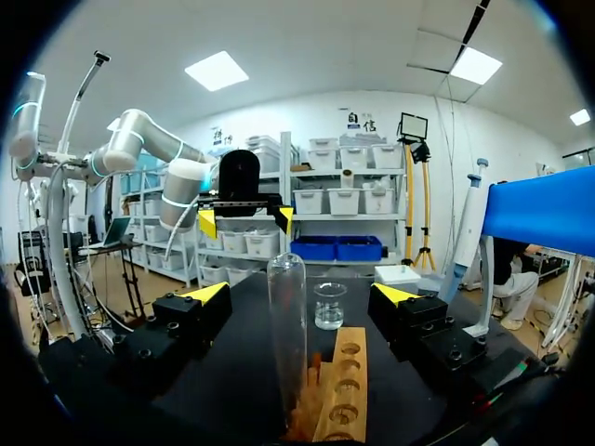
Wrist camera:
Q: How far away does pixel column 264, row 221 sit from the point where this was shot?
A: about 242.7 cm
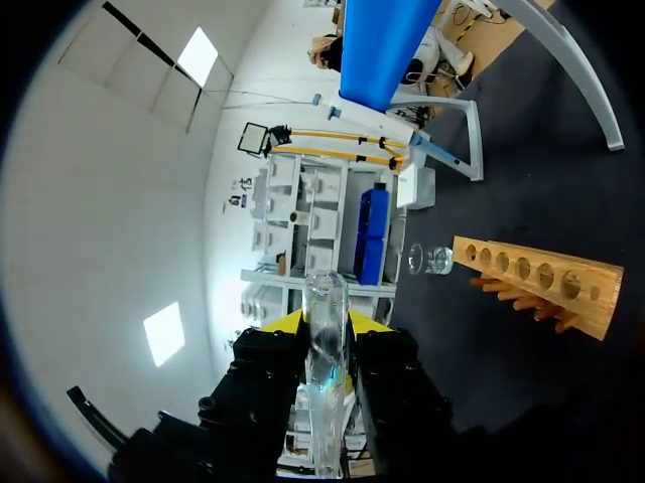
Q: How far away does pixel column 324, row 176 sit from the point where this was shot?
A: about 180.1 cm
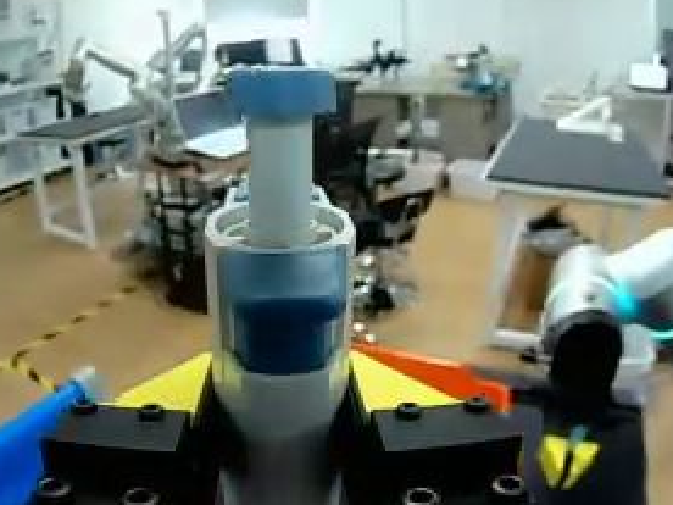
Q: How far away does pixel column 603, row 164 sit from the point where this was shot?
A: about 189.2 cm
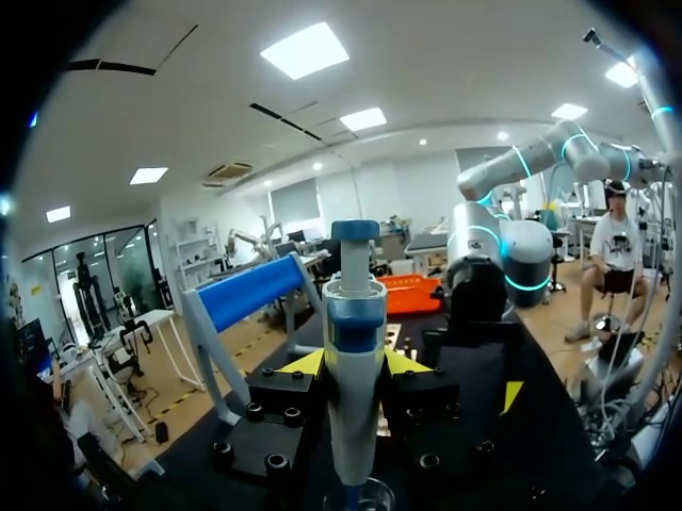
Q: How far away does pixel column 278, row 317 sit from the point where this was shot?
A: about 298.0 cm
